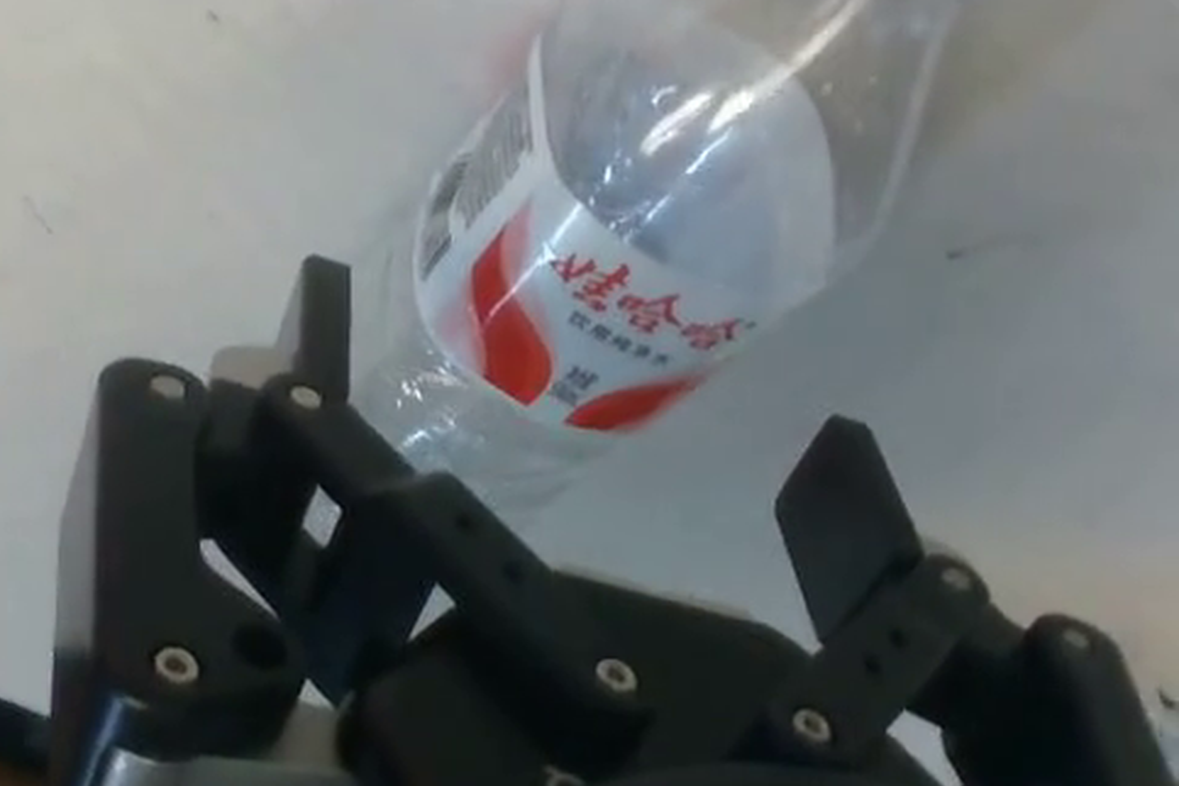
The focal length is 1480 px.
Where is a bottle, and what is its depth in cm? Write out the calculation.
Position in the image: (694, 157)
Edges: (530, 64), (818, 290)
Span in the image = √((818 - 530)² + (290 - 64)²) = 366 px
Physical span ≈ 6.2 cm
Distance = focal length · physical span / span in the image = 1480 · 6.2 / 366 = 25.1 cm
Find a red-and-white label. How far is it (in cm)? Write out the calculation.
Position in the image: (579, 328)
Edges: (456, 158), (660, 411)
Span in the image = √((660 - 456)² + (411 - 158)²) = 325 px
Physical span ≈ 6.1 cm
Distance = focal length · physical span / span in the image = 1480 · 6.1 / 325 = 27.8 cm
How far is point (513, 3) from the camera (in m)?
0.281
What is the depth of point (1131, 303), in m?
0.324
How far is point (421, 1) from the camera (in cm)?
28.4
